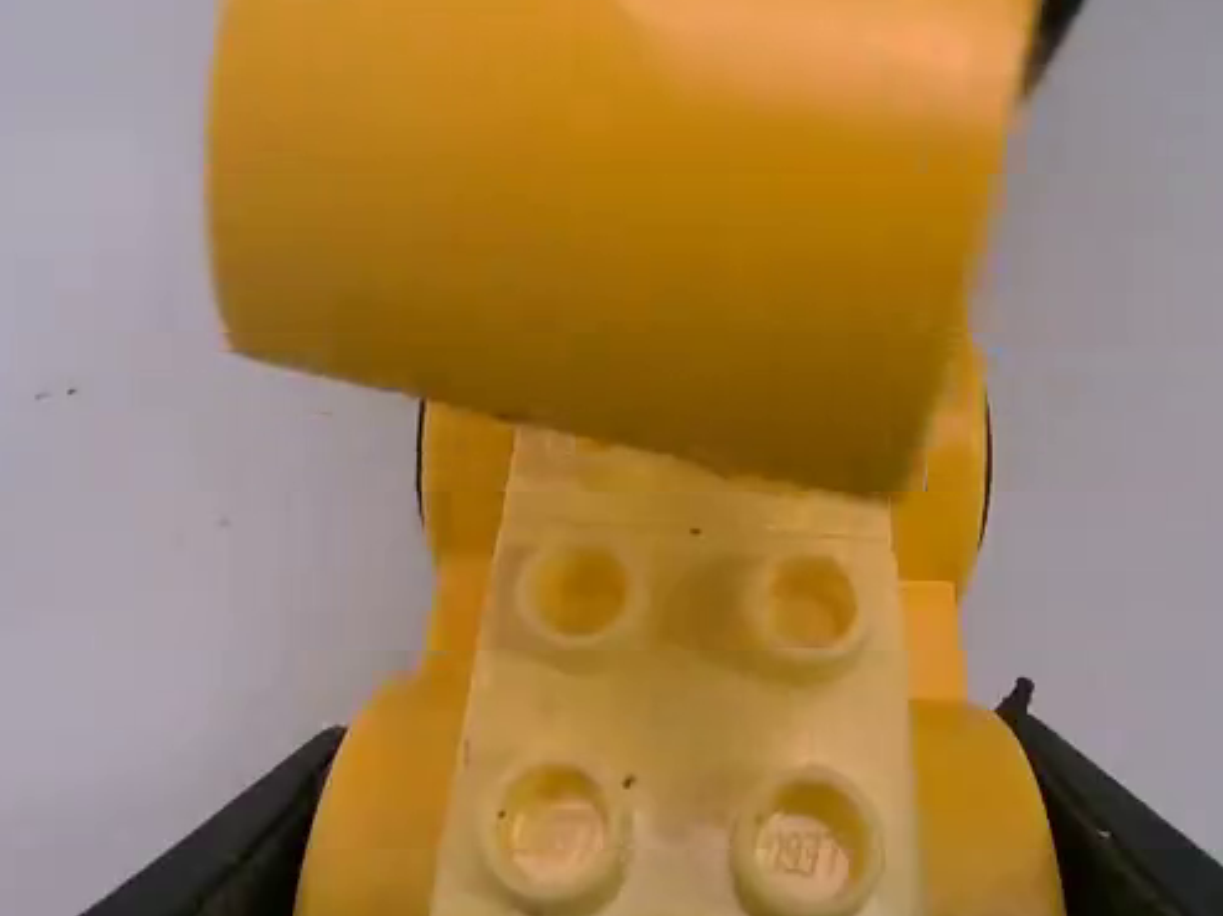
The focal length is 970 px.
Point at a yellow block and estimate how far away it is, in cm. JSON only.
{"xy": [609, 120], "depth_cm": 3.7}
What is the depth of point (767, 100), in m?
0.037
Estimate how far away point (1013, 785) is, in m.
0.070
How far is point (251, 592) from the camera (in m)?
0.118
